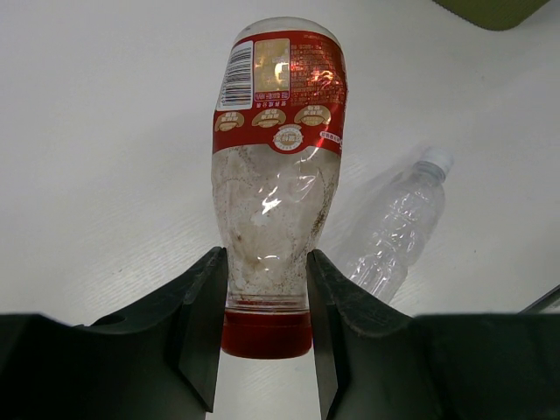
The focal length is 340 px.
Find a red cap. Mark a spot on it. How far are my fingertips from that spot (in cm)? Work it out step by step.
Where the fingertips would meet: at (268, 252), depth ≈ 14.9 cm
Red cap: at (254, 336), depth ≈ 13.0 cm
Ahead = object depth − fingertip depth = 13.0 − 14.9 = -1.9 cm
Right of the fingertips ≈ -0.5 cm
Down from the fingertips ≈ 3.0 cm
Straight-line distance = √(ahead² + right² + down²) = √((-1.9)² + (-0.5)² + 3.0²) = 3.6 cm
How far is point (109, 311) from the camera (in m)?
0.312
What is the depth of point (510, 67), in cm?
40.1
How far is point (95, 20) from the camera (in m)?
0.353
